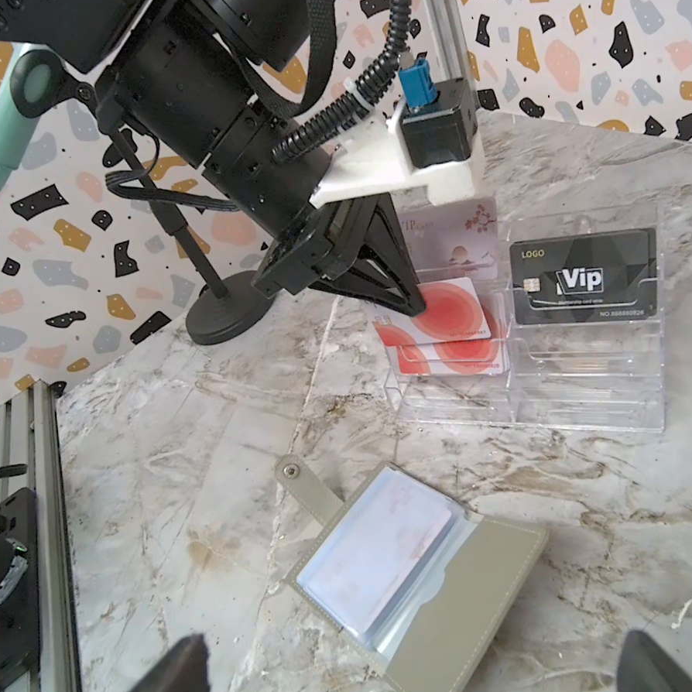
At full length, the black card measures close to 8.6 centimetres.
The distance between the lens and the black card is 32.1 centimetres.
